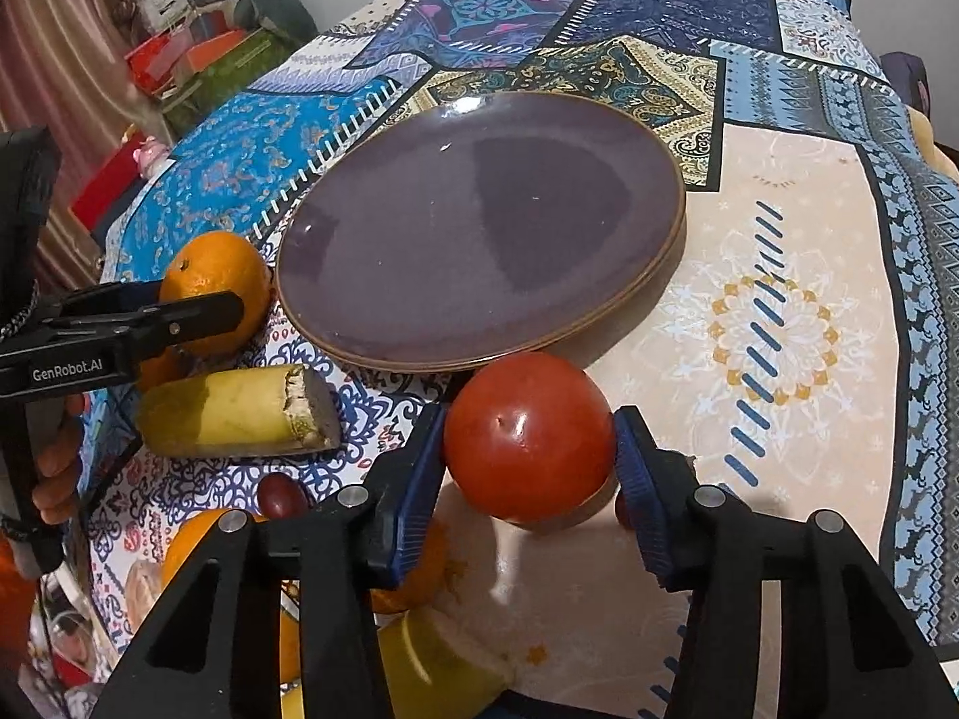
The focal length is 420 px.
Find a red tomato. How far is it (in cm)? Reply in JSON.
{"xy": [530, 436], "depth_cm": 9.9}
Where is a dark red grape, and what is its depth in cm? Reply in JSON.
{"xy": [279, 492], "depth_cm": 12.0}
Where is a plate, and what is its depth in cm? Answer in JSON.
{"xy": [471, 233], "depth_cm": 18.7}
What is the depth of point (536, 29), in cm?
33.7
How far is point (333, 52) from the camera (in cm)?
36.7
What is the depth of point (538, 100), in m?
0.23
